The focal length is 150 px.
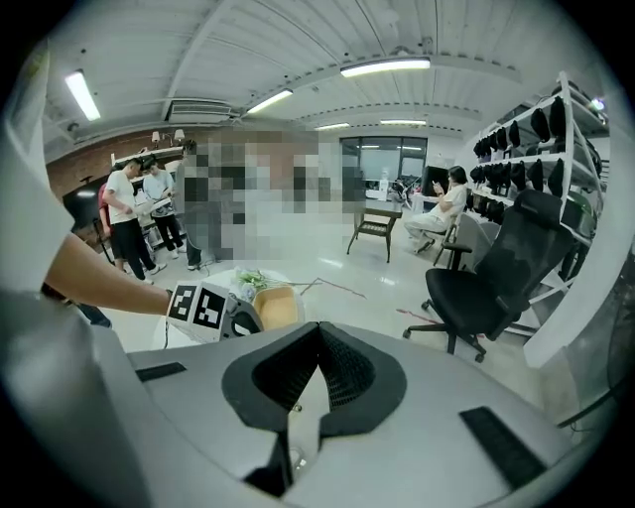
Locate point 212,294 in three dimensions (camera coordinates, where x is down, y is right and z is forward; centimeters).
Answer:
(6.8, -15.9, 19.5)

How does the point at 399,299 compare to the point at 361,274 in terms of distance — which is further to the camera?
the point at 361,274

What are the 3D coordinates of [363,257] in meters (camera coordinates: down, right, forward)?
(0.116, 0.624, 2.012)

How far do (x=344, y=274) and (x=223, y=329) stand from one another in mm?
1592

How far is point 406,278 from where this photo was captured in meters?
1.57

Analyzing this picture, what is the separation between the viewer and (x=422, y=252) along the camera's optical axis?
2.05m

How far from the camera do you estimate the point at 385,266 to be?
1805 millimetres

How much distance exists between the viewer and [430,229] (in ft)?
5.63

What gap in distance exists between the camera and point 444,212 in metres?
1.52

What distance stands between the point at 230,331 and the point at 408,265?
80.84 inches

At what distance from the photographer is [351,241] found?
80.82 inches

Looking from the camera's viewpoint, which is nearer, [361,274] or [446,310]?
[446,310]

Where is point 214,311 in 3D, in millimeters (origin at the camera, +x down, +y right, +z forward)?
(93, -155, 190)

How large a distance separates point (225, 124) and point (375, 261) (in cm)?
518.1

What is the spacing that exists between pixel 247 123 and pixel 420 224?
202.39 inches

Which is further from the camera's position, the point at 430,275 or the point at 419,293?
the point at 419,293

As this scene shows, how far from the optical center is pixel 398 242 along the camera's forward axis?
2.36 meters

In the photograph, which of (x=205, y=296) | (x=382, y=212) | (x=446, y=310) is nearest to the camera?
(x=205, y=296)

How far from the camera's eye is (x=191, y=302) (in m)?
0.17

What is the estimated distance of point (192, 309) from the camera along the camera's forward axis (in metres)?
0.17

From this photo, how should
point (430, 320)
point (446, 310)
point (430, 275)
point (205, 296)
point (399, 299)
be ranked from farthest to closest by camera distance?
point (399, 299) > point (430, 320) > point (430, 275) > point (446, 310) > point (205, 296)

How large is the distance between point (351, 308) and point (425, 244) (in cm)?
158.9

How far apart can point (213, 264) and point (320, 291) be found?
64.86 inches
